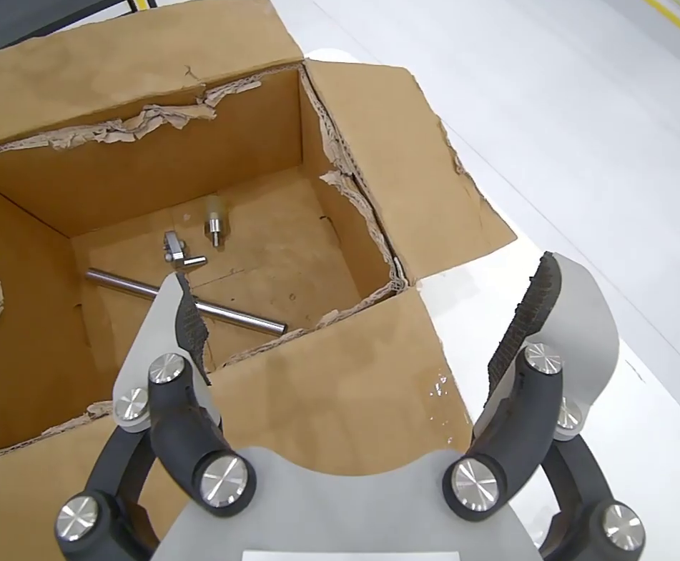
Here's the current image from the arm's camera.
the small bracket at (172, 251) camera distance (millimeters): 382
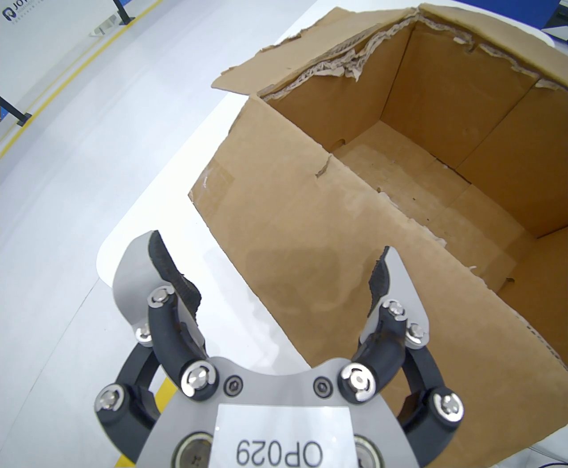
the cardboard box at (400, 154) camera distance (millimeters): 328
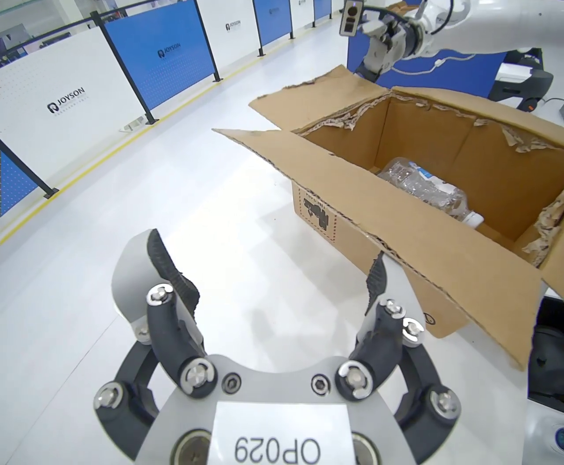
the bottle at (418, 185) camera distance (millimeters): 352
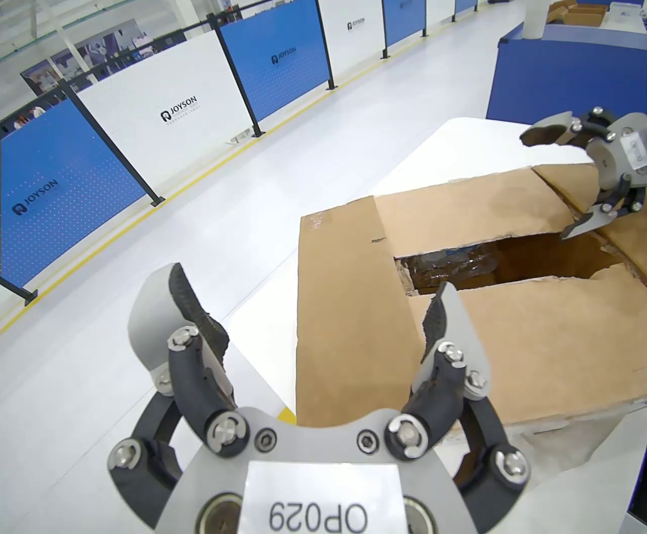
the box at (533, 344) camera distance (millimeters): 200
